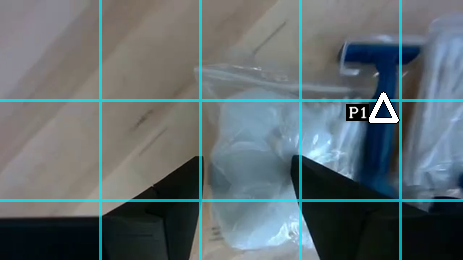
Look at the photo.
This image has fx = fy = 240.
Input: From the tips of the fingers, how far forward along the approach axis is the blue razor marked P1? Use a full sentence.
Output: Along the tool axis, the blue razor marked P1 sits beyond the tool tip by 2.2 cm.
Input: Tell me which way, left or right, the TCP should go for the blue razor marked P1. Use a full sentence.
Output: The blue razor marked P1 is positioned to the gripper's right.
